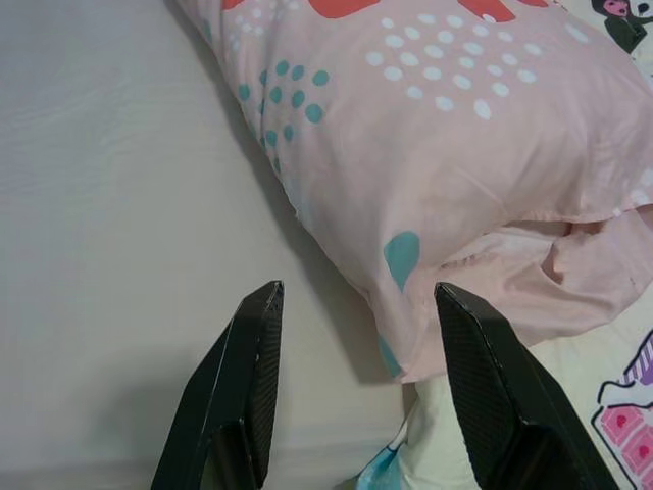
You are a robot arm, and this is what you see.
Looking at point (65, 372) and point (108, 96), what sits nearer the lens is point (65, 372).
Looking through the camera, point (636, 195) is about 35 cm away.
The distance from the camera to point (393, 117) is 29 cm.
